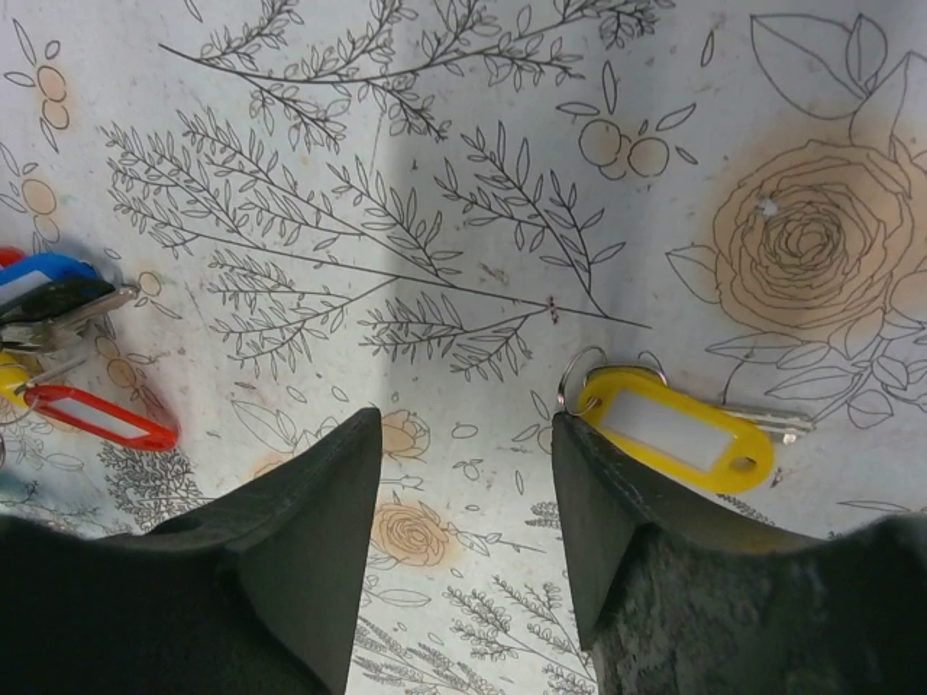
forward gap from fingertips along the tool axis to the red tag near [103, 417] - 0.019 m
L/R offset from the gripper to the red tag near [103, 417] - left 0.118 m
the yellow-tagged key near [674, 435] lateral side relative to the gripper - right
